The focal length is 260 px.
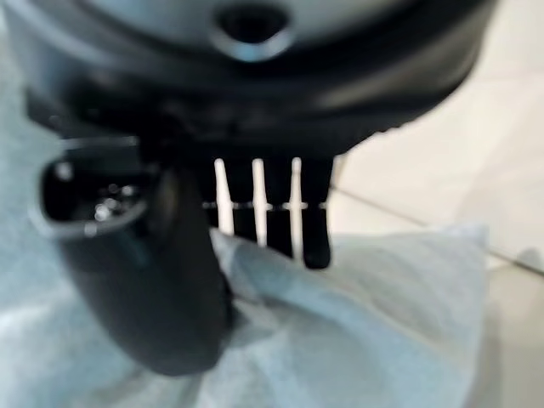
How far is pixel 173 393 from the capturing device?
0.079 m

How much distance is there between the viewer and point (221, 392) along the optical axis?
0.261 feet

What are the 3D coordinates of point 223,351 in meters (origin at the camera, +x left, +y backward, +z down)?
(0.015, -0.081, 0.044)

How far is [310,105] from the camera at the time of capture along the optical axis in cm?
5.2

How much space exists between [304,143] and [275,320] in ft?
0.192

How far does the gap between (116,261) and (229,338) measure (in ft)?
0.164

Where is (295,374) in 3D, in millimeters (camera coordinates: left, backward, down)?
(-8, -84, 53)

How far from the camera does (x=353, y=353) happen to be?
0.305 feet

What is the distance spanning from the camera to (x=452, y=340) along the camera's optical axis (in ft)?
0.448

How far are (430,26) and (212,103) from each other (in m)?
0.041

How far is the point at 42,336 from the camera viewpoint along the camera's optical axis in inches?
3.30

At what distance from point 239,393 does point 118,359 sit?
4.0cm

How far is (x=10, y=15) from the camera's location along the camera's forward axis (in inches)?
1.65

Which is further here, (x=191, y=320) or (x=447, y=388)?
(x=447, y=388)

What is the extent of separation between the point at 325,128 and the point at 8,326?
0.119 meters

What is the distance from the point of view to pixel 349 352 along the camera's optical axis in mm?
93

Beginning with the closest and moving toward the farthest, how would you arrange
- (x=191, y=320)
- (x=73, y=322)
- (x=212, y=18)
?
(x=212, y=18), (x=191, y=320), (x=73, y=322)

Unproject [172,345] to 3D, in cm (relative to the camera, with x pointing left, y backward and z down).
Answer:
(2.5, -6.4, 3.3)

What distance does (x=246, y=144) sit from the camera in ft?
0.216

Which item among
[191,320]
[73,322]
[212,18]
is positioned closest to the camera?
[212,18]

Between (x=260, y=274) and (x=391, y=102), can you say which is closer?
(x=391, y=102)

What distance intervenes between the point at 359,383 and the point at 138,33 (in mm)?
119

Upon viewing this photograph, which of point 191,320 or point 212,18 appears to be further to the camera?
point 191,320
